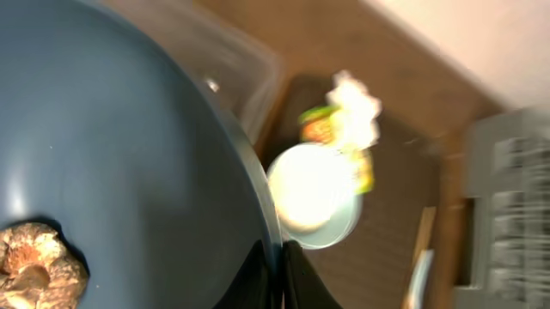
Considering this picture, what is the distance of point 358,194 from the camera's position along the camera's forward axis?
15.78 inches

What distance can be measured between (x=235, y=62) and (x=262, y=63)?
1.59 inches

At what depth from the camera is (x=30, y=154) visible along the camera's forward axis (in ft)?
0.48

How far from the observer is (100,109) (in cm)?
13.0

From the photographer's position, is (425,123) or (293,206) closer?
(293,206)

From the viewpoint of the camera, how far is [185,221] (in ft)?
0.42

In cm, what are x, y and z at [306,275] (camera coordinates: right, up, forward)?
(0.7, -2.9, 6.7)

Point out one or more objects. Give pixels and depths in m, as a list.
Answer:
- large blue plate (113, 154): 0.137 m

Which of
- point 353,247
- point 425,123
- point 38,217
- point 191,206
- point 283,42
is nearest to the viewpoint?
point 191,206

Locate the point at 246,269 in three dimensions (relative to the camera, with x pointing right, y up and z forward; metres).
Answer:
(-0.008, -0.029, 0.071)

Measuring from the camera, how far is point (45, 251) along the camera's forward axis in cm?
14.4

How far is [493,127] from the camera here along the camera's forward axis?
1.627ft

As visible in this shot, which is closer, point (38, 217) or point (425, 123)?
point (38, 217)

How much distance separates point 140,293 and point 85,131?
3.34 inches

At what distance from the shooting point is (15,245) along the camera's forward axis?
144 mm

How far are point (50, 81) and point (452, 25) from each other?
599mm

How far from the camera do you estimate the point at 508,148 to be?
458mm

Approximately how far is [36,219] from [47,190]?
0.056ft
